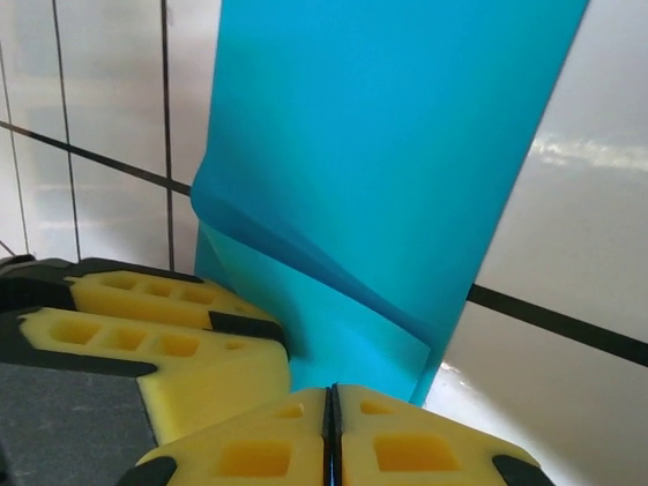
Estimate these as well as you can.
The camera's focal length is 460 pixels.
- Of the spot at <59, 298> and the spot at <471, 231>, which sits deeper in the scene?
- The spot at <59, 298>
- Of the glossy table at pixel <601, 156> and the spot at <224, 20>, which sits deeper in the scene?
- The spot at <224, 20>
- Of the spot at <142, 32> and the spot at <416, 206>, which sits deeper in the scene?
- The spot at <142, 32>
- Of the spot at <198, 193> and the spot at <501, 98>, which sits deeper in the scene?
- The spot at <198, 193>
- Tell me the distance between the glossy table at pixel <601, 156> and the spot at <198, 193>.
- 12.0 centimeters
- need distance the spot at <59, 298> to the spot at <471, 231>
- 11.2 centimeters
